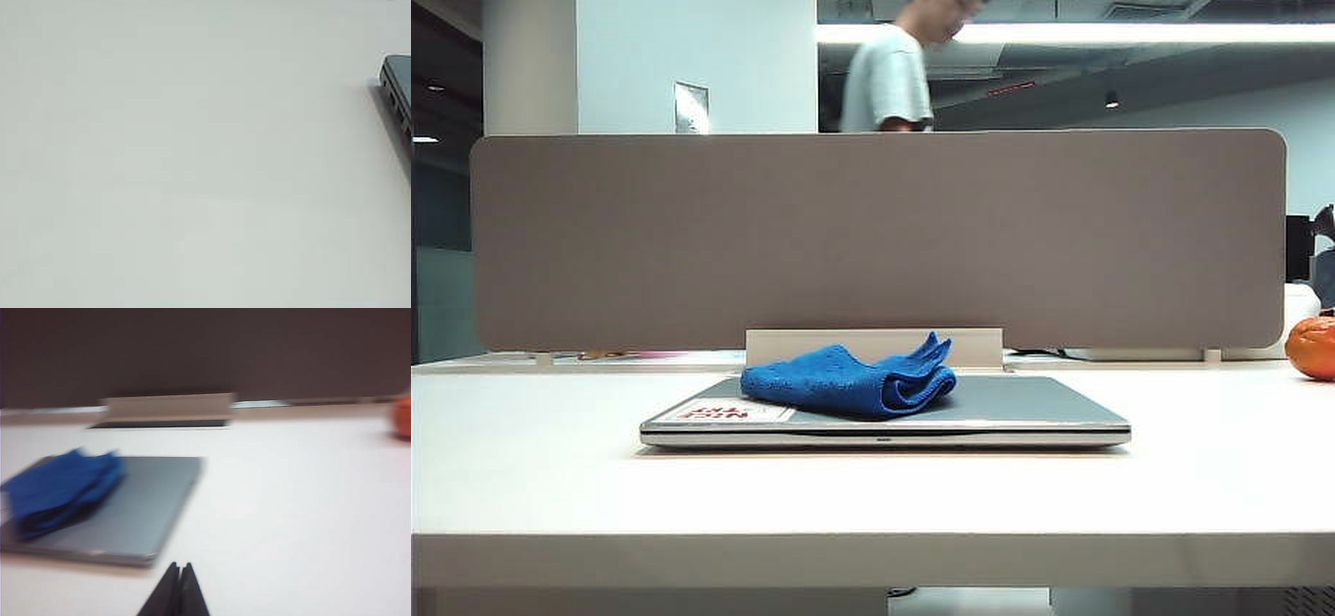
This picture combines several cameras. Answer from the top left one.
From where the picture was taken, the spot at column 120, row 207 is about 33 centimeters away.
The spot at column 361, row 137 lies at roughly 42 centimeters from the camera.
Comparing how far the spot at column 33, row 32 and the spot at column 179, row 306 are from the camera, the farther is the spot at column 33, row 32.
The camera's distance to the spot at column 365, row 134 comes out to 42 centimeters.
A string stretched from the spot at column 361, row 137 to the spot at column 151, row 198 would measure 15 centimeters.
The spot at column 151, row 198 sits 34 centimeters from the camera.
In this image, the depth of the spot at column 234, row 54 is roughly 49 centimeters.
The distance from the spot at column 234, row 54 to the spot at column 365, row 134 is 12 centimeters.
